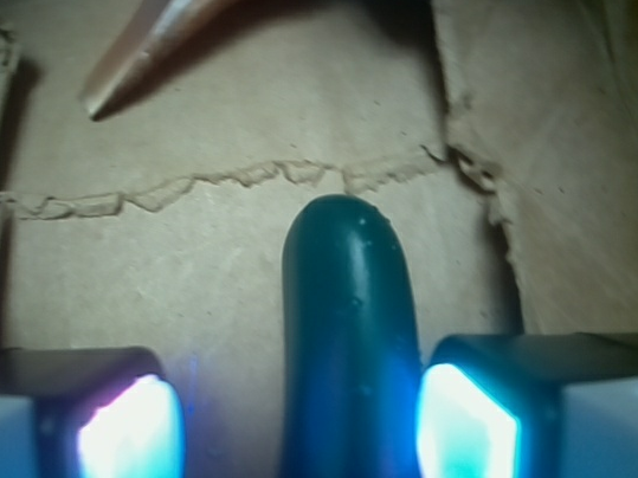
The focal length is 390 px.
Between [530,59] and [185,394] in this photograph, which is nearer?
[185,394]

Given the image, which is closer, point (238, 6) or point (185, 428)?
point (185, 428)

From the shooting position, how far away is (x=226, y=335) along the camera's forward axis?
0.076m

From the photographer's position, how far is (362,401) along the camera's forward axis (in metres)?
0.072

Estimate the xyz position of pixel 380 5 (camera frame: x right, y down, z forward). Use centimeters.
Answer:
(1.6, -6.0, 10.0)

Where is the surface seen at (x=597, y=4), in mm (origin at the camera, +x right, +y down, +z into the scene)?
(73, -61, 98)

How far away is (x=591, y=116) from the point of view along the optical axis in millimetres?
95

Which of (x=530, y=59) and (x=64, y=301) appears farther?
(x=530, y=59)

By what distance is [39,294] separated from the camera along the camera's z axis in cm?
7.2

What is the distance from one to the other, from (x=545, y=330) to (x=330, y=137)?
0.060 metres

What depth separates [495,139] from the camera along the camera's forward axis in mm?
89

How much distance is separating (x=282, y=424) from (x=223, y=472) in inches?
0.56

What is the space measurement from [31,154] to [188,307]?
50mm

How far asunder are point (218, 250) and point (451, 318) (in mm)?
51

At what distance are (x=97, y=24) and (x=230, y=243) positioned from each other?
66 millimetres

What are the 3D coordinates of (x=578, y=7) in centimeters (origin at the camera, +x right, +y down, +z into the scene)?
(6.8, -6.0, 9.8)

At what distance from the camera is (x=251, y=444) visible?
7.2cm

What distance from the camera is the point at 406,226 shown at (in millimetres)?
87

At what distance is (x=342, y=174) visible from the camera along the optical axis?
8.8 cm

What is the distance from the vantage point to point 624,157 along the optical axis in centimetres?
9.4
